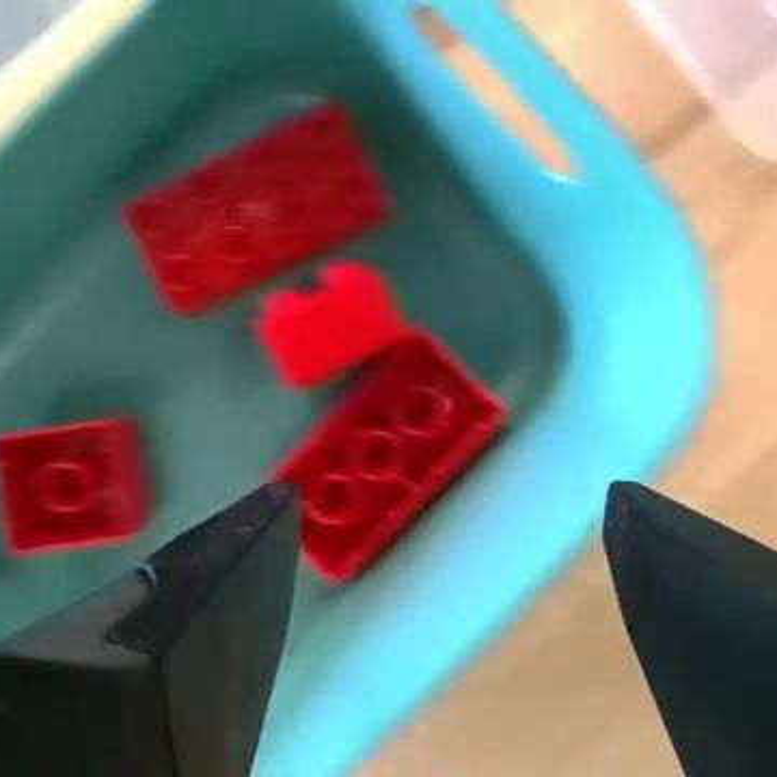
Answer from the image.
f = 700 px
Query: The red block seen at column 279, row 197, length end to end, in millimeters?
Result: Maybe 65 mm.
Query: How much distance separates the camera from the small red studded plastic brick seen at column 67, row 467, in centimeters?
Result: 18.1 cm, roughly.
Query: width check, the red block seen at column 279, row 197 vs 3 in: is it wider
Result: no
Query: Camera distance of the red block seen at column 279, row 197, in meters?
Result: Roughly 0.185 m.
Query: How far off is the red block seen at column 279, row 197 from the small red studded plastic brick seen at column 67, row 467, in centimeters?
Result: Best guess: 9.0 cm.
